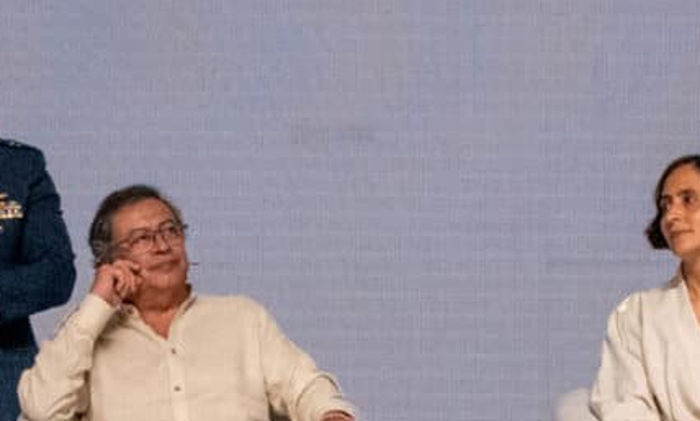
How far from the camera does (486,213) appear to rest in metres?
6.14

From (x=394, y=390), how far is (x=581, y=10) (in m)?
1.06

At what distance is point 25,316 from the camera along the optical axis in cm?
514

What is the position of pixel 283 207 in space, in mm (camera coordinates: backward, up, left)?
(-6120, 8, 167)

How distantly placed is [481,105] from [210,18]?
718 mm

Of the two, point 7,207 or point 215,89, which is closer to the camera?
point 7,207

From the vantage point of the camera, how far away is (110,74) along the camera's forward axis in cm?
614

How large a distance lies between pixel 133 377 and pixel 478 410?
1443mm

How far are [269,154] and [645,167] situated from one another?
938mm

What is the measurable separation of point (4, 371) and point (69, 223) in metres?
1.02

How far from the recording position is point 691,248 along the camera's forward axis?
4.94 meters

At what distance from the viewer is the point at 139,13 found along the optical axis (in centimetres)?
615

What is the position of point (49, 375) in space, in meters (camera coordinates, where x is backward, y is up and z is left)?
(-4.80, -0.33, 0.60)

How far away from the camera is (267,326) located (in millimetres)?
4961

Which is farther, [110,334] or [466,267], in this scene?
[466,267]

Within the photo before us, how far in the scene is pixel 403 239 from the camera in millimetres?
6131

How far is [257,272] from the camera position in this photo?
240 inches

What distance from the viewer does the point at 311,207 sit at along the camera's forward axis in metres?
6.12

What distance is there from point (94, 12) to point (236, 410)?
1637 mm

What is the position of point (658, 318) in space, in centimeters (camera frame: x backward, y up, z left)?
(-495, -22, -62)

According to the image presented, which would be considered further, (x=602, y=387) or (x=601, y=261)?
(x=601, y=261)
